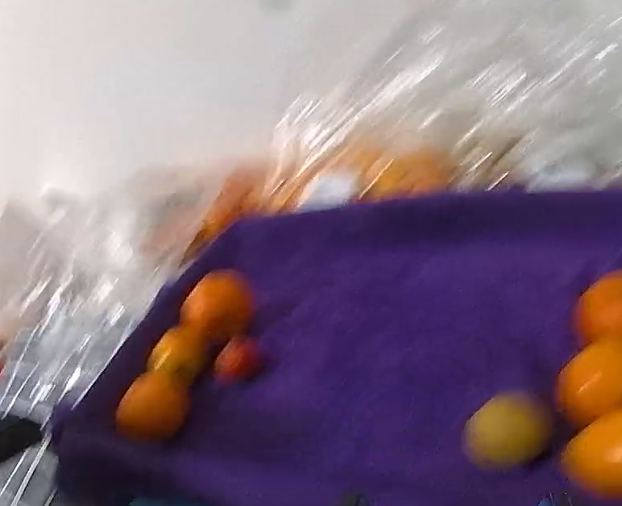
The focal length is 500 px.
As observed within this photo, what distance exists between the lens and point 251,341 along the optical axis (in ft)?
0.980

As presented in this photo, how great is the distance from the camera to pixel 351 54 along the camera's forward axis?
0.408 meters

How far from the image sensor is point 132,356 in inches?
11.72

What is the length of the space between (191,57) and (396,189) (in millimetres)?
287

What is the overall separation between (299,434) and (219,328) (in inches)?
3.76

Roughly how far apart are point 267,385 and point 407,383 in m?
0.080

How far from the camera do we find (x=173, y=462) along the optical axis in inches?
7.60

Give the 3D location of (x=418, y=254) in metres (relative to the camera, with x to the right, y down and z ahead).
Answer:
(0.067, 0.001, 0.307)

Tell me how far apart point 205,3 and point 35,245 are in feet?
1.202

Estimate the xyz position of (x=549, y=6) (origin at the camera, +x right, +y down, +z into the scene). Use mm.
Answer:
(158, -196, 313)

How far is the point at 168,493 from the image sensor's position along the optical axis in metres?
0.206

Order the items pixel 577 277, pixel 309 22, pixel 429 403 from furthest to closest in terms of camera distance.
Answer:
pixel 309 22 → pixel 577 277 → pixel 429 403

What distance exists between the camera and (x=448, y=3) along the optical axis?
35.3 centimetres

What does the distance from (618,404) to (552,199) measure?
0.147 meters

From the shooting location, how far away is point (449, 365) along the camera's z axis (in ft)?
0.718

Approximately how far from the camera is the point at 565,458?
144mm

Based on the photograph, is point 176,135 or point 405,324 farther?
point 176,135

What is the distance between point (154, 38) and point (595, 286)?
49.9 cm

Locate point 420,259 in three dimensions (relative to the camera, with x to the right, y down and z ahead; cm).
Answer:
(6.7, 0.4, 30.3)

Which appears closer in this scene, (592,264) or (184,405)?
(592,264)

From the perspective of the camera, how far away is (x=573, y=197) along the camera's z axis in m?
0.253

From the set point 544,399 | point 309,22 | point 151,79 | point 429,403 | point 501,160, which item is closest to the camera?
point 544,399

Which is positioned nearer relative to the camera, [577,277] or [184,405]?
[577,277]
